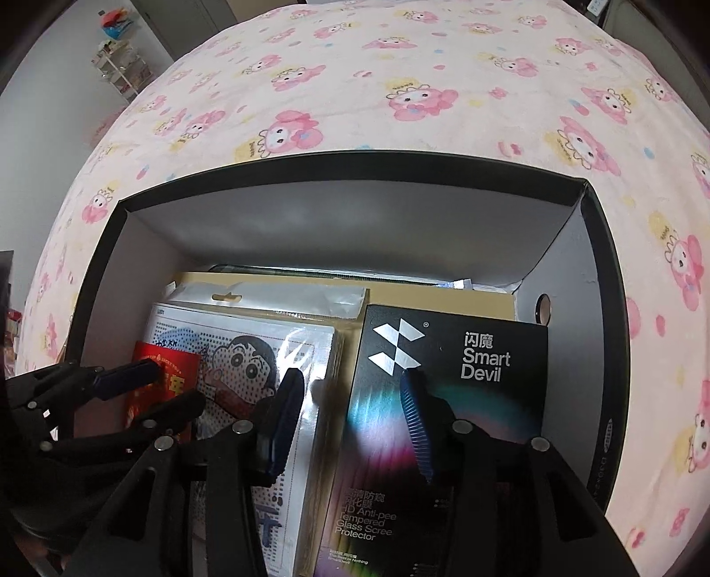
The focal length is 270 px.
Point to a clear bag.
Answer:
(249, 355)

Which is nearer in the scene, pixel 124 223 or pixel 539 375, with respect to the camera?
pixel 539 375

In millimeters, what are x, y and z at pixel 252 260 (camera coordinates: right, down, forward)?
(-79, -34, 205)

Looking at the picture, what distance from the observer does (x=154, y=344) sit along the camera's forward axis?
175mm

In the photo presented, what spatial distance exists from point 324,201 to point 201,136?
0.33 meters

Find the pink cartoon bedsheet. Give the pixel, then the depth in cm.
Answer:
(400,89), 24.2 cm

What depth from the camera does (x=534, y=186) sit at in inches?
3.43

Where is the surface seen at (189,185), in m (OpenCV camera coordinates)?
(-0.095, -0.070, 0.129)

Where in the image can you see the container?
[595,249]

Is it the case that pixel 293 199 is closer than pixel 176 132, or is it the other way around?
pixel 293 199

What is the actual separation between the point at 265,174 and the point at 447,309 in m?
0.12

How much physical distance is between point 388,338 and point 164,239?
0.20 m

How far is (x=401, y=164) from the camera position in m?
0.10

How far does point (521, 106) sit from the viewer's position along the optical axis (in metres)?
0.20

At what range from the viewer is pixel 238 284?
0.612ft

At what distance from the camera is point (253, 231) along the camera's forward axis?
16.7cm

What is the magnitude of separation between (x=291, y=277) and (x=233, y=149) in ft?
0.67

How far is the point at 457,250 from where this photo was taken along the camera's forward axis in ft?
0.47

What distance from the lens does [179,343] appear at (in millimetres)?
169

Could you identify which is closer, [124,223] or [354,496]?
[354,496]
